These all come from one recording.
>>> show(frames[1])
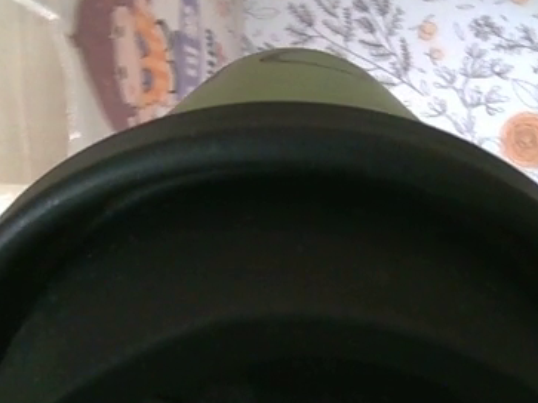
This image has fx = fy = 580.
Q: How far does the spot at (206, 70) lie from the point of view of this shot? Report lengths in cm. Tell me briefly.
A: Approximately 33.1 centimeters.
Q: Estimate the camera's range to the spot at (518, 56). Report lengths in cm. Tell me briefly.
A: Roughly 40.8 centimeters.
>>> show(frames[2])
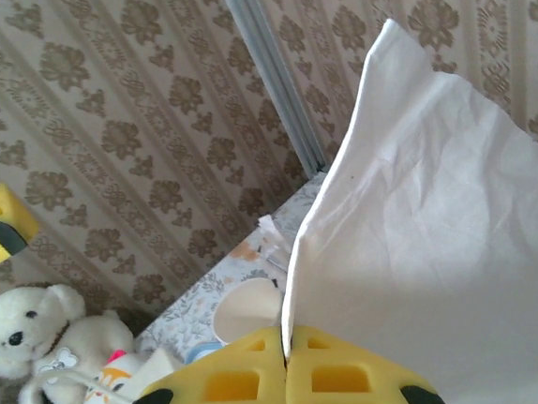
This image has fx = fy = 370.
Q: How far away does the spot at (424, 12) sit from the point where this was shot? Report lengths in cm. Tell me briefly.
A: Around 43.7 centimeters.
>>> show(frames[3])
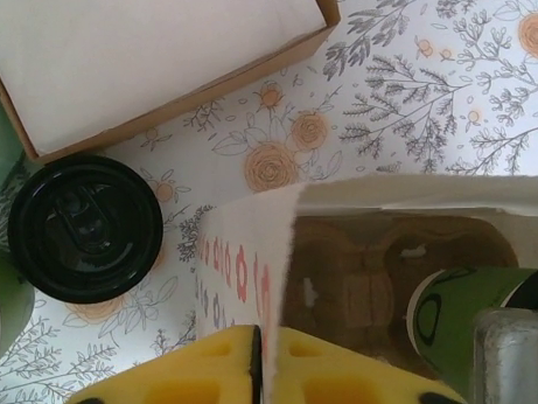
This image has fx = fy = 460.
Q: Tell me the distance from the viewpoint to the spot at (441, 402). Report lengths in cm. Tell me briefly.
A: Depth: 6.4 centimeters.
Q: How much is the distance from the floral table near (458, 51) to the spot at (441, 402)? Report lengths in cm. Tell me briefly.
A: It's about 36.3 centimeters.
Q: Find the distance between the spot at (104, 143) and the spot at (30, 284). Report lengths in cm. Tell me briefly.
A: My estimate is 9.6 centimeters.
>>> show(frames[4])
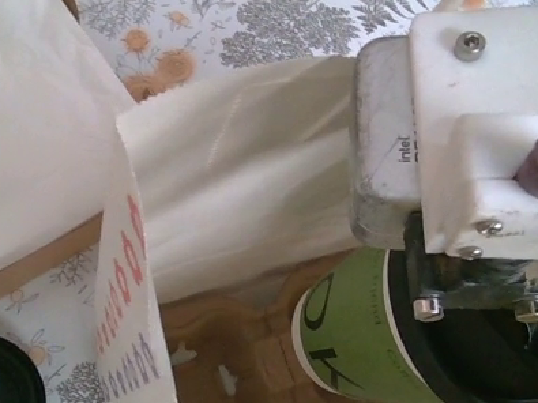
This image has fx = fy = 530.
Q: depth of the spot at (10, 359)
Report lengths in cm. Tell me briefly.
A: Close to 29.1 centimeters.
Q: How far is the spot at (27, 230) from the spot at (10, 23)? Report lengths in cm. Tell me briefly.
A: Close to 15.1 centimeters.
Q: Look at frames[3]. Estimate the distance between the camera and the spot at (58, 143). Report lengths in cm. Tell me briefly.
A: About 25.6 centimeters from the camera.
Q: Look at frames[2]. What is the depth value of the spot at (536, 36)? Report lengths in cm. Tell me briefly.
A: The depth is 36.2 centimeters.
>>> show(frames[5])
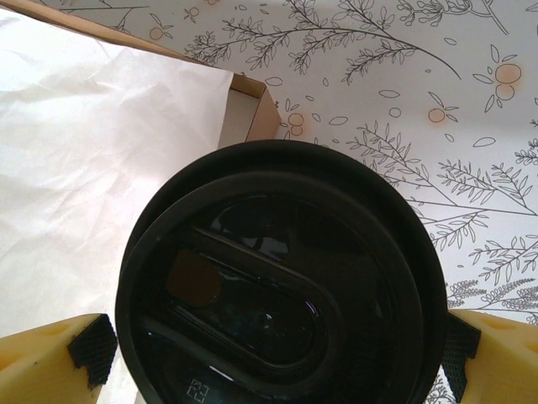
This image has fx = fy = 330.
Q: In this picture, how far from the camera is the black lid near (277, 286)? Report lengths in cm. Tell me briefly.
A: Approximately 7.5 centimeters.
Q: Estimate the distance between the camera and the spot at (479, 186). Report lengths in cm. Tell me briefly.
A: The depth is 18.1 centimeters.
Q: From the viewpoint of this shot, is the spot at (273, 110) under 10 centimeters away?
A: Nope
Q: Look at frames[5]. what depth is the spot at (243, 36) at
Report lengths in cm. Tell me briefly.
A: Looks like 20.0 centimeters.
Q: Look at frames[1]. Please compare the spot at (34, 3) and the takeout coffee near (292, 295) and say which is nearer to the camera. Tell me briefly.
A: The takeout coffee near (292, 295) is nearer.
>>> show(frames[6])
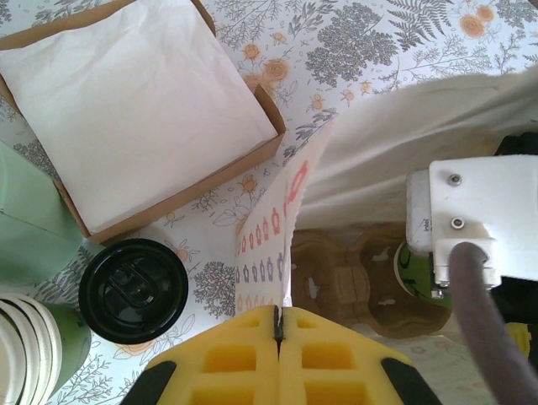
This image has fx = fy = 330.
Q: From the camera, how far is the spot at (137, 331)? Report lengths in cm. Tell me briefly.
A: Somewhere near 28.2 centimeters.
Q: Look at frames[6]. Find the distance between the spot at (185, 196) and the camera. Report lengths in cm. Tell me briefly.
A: About 32.3 centimeters.
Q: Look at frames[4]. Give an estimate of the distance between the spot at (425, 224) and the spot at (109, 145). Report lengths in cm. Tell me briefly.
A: Approximately 28.6 centimeters.
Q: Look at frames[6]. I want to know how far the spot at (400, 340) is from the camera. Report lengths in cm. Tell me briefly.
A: The camera is 29.9 centimeters from the spot at (400, 340).
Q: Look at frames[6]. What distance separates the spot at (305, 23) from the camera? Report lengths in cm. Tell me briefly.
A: Its depth is about 43.9 centimeters.
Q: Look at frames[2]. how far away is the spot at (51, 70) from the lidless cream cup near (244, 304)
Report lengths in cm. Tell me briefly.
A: About 45.1 centimeters.
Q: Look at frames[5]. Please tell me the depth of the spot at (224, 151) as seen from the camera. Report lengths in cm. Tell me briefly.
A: About 8.6 centimeters.
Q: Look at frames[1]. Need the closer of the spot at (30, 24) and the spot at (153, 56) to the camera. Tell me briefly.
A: The spot at (153, 56) is in front.
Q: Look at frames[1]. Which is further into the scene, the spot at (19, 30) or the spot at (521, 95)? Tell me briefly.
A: The spot at (521, 95), by depth.
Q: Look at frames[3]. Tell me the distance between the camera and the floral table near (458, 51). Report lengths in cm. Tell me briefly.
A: It's roughly 36.8 centimeters from the lens.
